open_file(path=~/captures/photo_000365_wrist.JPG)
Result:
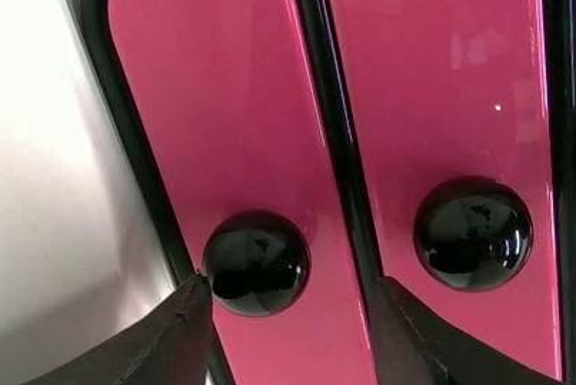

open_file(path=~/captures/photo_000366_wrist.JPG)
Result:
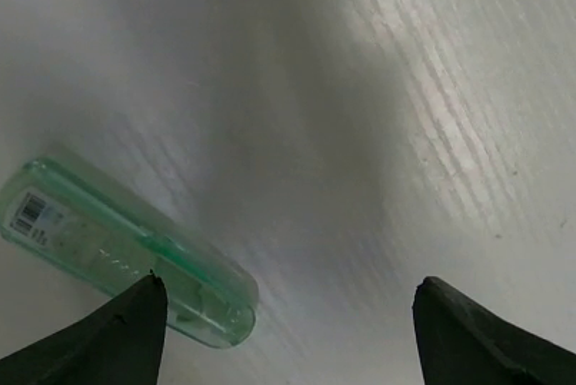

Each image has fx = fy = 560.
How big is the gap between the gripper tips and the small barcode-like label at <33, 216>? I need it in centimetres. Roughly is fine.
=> 8 centimetres away.
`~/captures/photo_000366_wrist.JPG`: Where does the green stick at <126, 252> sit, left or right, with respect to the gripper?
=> Looks like left.
